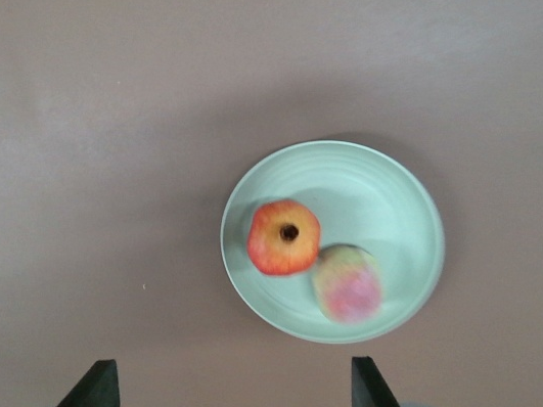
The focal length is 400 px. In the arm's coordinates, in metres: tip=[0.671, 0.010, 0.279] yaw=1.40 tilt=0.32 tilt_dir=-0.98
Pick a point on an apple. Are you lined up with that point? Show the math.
Apple: pixel (284, 231)
Going straight down, the gripper lands at: (303, 204)
Gap right in the picture ≈ -0.013 m
Gap up in the picture ≈ -0.018 m
Picture right, in the arm's axes = (cos(yaw), sin(yaw)) = (cos(1.40), sin(1.40)) = (0.170, 0.985)
Picture up, in the arm's axes = (-sin(yaw), cos(yaw)) = (-0.985, 0.170)
Move = gap right × picture right + gap up × picture up = -0.013 × (0.170, 0.985) + (-0.018) × (-0.985, 0.170) = (0.016, -0.016) m
New position = tip + move = (0.671, 0.010) + (0.016, -0.016) = (0.687, -0.006) m
Distance to move = √(0.016² + (-0.016)²) = 0.023 m
Lined up (within 0.02 m)? 0.023 ≥ 0.02, so no
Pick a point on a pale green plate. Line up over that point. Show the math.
Pale green plate: pixel (368, 204)
Going straight down, the gripper lands at: (303, 204)
Gap right in the picture ≈ 0.061 m
Gap up in the picture ≈ -0.006 m
Picture right, in the arm's axes = (cos(yaw), sin(yaw)) = (cos(1.40), sin(1.40)) = (0.170, 0.985)
Picture up, in the arm's axes = (-sin(yaw), cos(yaw)) = (-0.985, 0.170)
Move = gap right × picture right + gap up × picture up = 0.061 × (0.170, 0.985) + (-0.006) × (-0.985, 0.170) = (0.016, 0.059) m
New position = tip + move = (0.671, 0.010) + (0.016, 0.059) = (0.687, 0.069) m
Distance to move = √(0.016² + 0.059²) = 0.061 m
Lined up before moving (within 0.02 m)? 0.061 ≥ 0.02, so no
